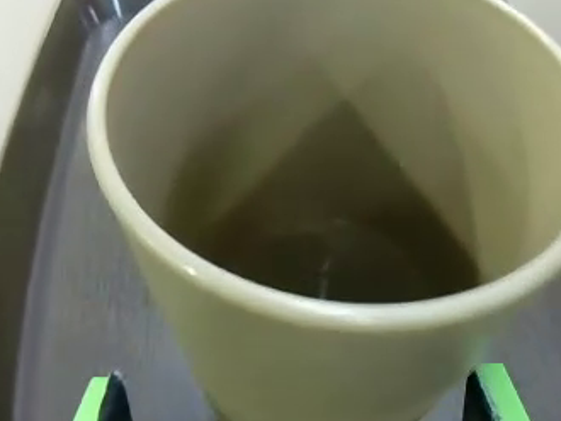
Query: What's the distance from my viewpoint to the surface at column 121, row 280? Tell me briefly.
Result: I'd say 264 mm.
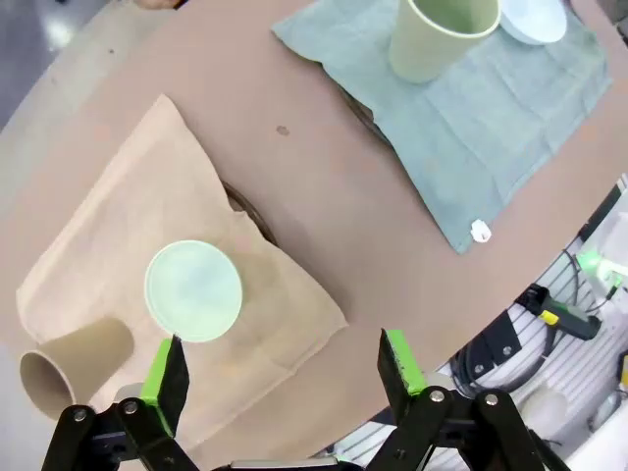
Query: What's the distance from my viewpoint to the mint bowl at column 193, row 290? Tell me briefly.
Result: I'd say 375 mm.
